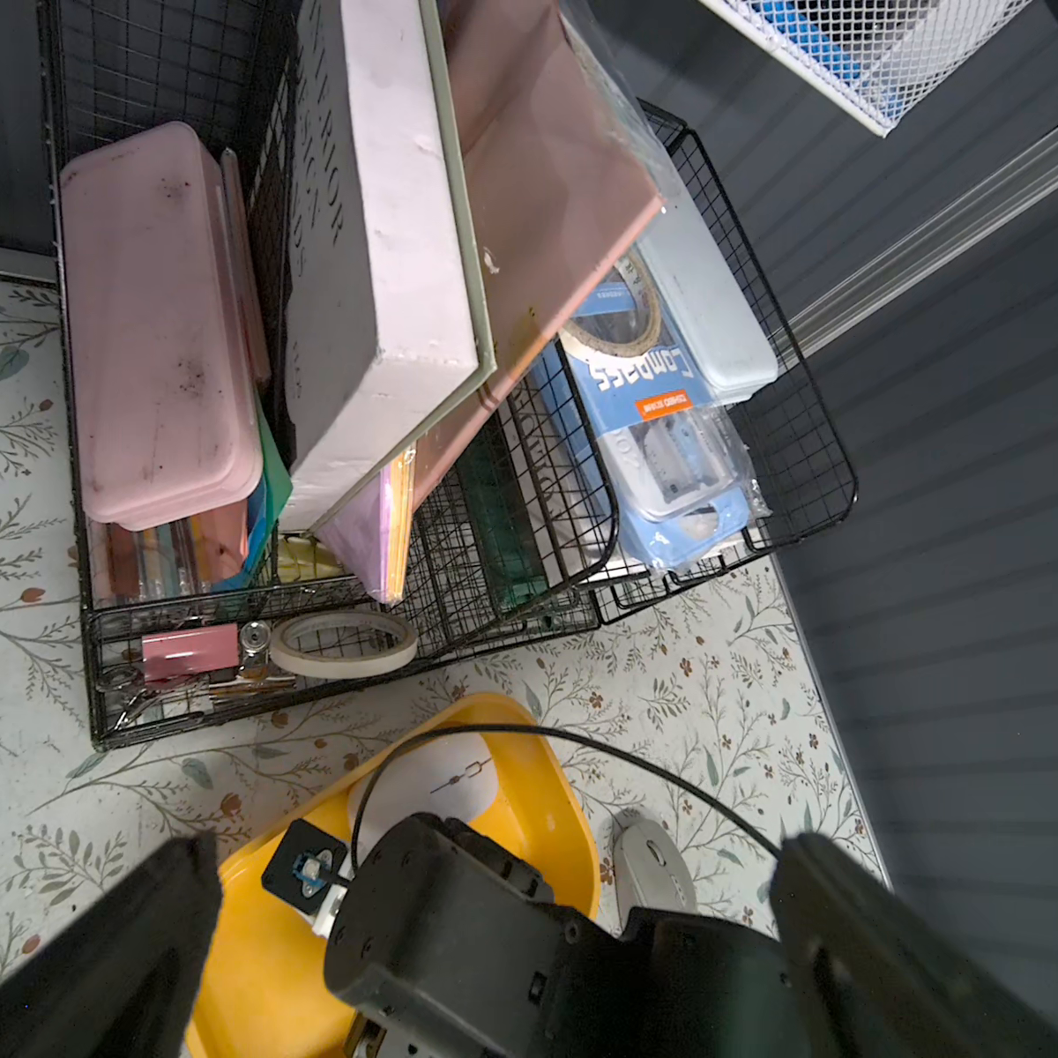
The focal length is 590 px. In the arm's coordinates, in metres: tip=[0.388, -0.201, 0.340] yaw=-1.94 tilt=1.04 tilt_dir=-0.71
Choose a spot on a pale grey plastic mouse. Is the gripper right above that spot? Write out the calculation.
Pale grey plastic mouse: pixel (656, 883)
Where the gripper would land: (213, 863)
Gap right in the picture ≈ 0.316 m
Gap up in the picture ≈ -0.014 m
Picture right, in the arm's axes = (cos(yaw), sin(yaw)) = (cos(-1.94), sin(-1.94)) = (-0.361, -0.933)
Picture up, in the arm's axes = (-sin(yaw), cos(yaw)) = (0.933, -0.361)
Move = gap right × picture right + gap up × picture up = 0.316 × (-0.361, -0.933) + (-0.014) × (0.933, -0.361) = (-0.127, -0.290) m
Target = tip + move = (0.388, -0.201) + (-0.127, -0.290) = (0.261, -0.491) m
Distance to move = √((-0.127)² + (-0.290)²) = 0.317 m
Lined up (within 0.02 m)? 0.317 ≥ 0.02, so no
